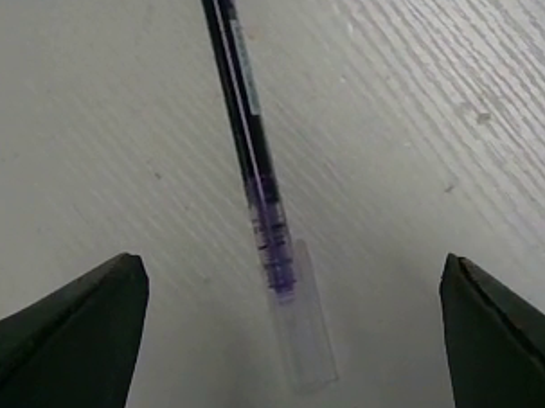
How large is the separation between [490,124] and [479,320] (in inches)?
3.99

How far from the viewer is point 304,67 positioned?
21.5 centimetres

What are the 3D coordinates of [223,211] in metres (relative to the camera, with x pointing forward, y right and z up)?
(0.222, -0.015, -0.002)

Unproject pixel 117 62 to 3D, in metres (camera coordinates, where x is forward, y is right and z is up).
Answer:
(0.227, -0.049, 0.045)

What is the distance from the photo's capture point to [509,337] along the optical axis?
0.325ft

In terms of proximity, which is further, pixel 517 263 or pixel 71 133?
pixel 71 133

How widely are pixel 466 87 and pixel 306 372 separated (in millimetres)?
100

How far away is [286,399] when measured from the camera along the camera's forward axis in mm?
220

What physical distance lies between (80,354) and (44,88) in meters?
0.140

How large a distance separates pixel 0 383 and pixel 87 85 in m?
0.157

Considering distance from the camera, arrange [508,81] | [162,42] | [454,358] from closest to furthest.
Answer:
[454,358], [508,81], [162,42]

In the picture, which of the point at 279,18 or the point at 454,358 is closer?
the point at 454,358

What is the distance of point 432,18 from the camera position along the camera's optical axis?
8.13 inches

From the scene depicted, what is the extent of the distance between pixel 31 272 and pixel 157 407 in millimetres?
60

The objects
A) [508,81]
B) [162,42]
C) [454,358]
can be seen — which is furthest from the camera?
[162,42]

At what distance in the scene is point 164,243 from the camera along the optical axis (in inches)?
8.91

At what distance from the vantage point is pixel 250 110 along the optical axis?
0.705 ft

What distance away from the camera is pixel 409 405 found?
0.212 metres

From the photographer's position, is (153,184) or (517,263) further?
(153,184)

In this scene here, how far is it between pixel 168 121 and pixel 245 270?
53mm

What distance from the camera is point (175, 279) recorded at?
22.6 cm

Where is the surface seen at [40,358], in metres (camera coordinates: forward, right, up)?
(0.098, -0.031, -0.021)

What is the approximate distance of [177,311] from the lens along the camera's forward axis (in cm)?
22.6
